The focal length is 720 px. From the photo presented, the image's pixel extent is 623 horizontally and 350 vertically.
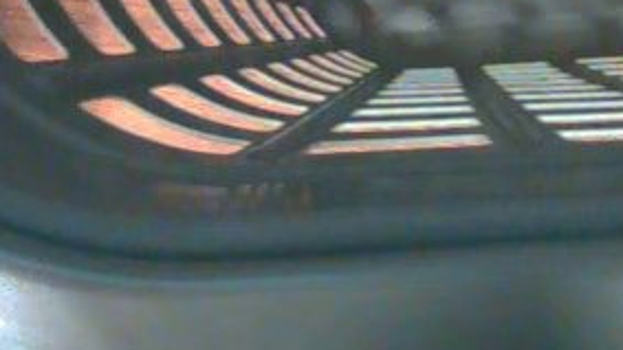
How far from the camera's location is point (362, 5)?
30.6cm

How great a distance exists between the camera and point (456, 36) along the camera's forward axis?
0.30 meters

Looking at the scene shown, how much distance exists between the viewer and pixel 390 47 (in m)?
0.31

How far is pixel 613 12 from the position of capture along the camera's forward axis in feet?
0.94

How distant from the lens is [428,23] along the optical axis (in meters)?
0.30
